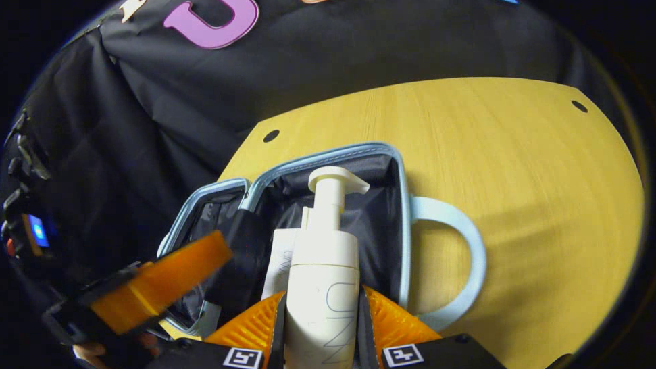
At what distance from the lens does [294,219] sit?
350 mm

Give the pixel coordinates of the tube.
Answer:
(280, 259)

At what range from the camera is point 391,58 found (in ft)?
1.58

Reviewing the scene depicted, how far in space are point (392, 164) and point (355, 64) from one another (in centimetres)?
43.4

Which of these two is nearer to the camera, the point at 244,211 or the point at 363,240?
the point at 363,240

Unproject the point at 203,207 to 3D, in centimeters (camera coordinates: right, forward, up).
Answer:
(-30.3, 46.2, -5.8)

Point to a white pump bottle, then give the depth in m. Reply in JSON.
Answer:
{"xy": [325, 252], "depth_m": 0.119}

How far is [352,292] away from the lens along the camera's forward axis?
11.2 centimetres

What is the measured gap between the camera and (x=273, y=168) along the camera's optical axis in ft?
1.14

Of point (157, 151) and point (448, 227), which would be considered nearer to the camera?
point (448, 227)

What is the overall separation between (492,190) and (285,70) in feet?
2.02

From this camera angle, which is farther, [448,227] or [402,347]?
[448,227]

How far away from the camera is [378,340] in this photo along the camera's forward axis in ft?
0.24

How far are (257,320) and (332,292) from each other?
4.6cm

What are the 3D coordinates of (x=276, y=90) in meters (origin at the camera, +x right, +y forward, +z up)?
(-0.161, 0.627, 0.345)

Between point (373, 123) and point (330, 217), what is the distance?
38.6 centimetres

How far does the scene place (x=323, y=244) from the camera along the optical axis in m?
0.12

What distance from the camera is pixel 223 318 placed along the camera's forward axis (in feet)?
0.71

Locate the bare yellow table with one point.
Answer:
[531,178]

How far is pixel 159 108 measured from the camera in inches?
24.75
